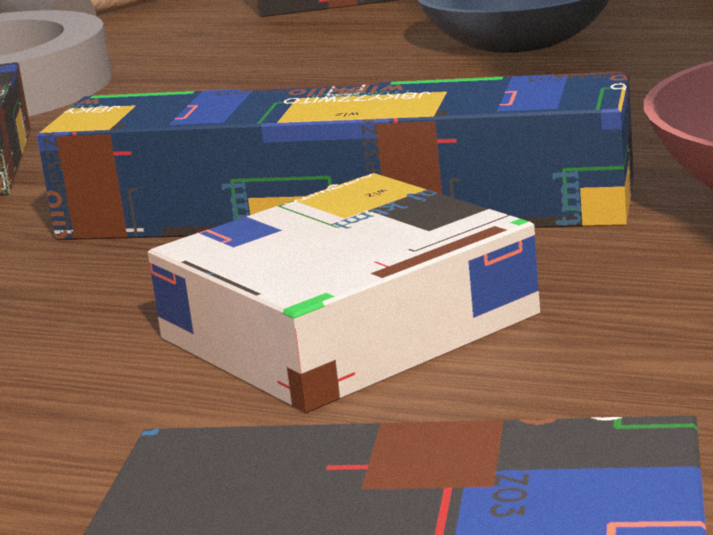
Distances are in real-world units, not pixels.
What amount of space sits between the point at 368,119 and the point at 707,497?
0.20m

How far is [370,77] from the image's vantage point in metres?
0.71

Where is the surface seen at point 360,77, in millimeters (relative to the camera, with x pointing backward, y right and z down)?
(-713, 2, -81)

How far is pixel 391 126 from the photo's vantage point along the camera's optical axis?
0.52 metres

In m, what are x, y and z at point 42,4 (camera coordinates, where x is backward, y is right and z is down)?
(-0.820, -0.155, -0.130)

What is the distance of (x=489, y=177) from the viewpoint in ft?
1.70

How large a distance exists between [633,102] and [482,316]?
0.713ft

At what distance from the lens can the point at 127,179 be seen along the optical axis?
543 mm

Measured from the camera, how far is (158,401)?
1.420 feet

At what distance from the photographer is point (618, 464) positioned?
1.009 feet

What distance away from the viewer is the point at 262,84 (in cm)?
71.9

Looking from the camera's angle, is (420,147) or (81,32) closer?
(420,147)

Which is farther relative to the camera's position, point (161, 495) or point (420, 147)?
point (420, 147)

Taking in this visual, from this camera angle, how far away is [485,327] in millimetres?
447

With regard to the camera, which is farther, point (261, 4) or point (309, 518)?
point (261, 4)

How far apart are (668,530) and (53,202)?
1.037 ft

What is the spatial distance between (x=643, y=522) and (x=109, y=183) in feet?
0.98
